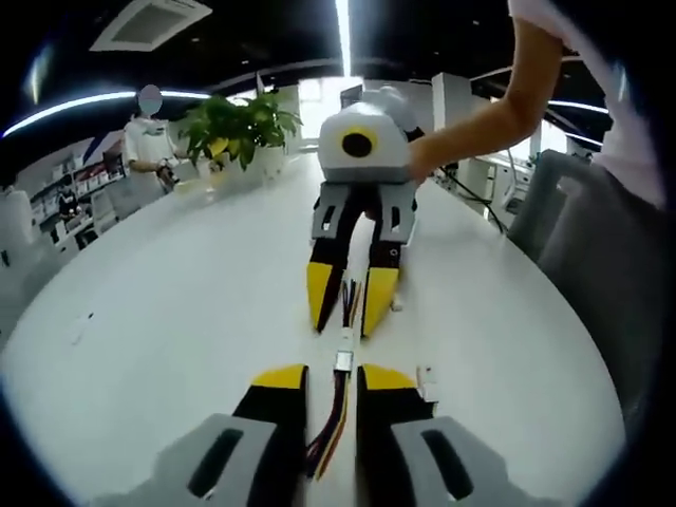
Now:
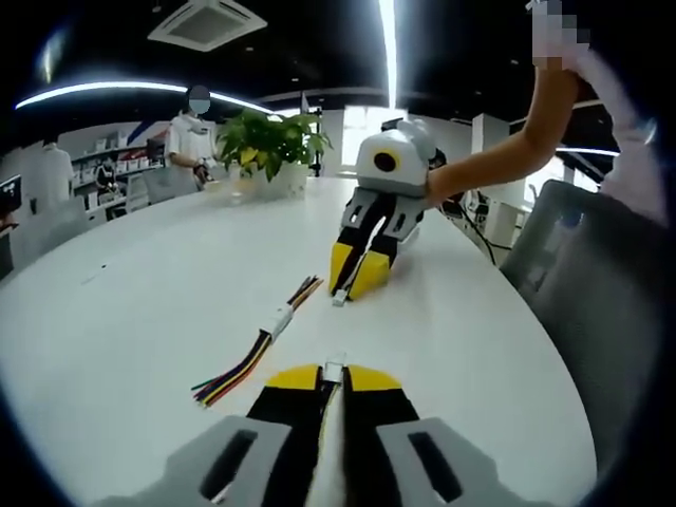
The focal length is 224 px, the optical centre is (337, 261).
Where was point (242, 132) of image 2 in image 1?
[206, 123]
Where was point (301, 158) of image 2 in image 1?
[273, 140]
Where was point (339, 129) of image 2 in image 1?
[295, 104]
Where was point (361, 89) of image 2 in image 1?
[314, 61]
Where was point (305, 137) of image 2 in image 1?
[275, 118]
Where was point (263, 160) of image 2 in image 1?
[235, 148]
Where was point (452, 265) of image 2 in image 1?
[469, 240]
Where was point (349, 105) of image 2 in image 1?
[302, 79]
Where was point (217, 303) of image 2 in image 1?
[254, 343]
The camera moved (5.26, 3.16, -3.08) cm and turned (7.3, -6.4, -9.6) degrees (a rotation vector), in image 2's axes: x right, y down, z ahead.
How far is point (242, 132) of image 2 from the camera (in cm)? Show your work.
In image 1: (206, 123)
Lens distortion: too large to triangulate
Depth by eye ≈ 57.0 cm
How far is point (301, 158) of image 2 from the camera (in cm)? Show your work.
In image 1: (273, 140)
Lens distortion: too large to triangulate
Depth by eye ≈ 66.3 cm
